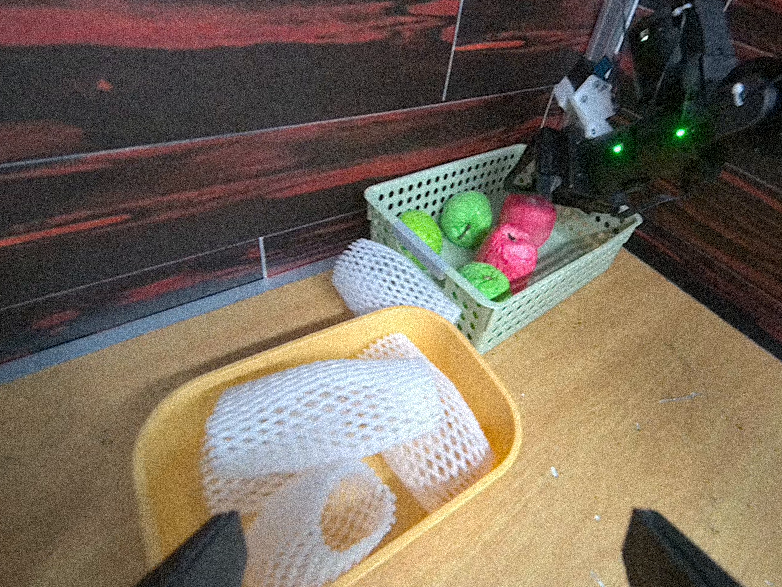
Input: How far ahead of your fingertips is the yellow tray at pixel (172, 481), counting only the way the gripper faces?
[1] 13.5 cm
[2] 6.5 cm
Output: 1
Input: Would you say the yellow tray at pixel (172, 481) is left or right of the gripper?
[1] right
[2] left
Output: 2
